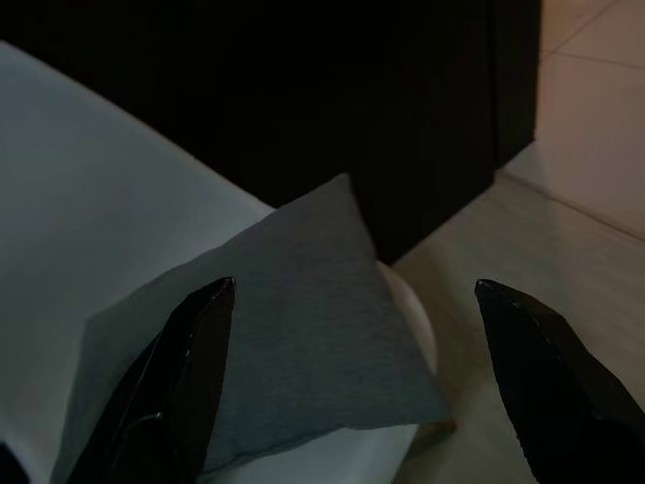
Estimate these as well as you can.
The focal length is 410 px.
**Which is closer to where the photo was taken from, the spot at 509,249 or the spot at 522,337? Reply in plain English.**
The spot at 509,249 and the spot at 522,337 differ in depth, and the closer of them is the spot at 522,337.

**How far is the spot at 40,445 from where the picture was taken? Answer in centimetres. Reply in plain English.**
From where the picture was taken, the spot at 40,445 is about 49.5 cm away.

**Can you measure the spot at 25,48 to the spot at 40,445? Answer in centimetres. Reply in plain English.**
From the spot at 25,48 to the spot at 40,445 it is 45.3 cm.

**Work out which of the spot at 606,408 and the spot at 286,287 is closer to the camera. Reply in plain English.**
Comparing the spot at 606,408 and the spot at 286,287, the smaller distance from the camera belongs to the spot at 606,408.

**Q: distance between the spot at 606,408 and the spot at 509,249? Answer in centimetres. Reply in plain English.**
Going straight from the spot at 606,408 to the spot at 509,249 covers 94.8 cm.

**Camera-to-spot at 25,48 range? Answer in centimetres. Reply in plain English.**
From where the picture was taken, the spot at 25,48 is about 43.7 cm away.

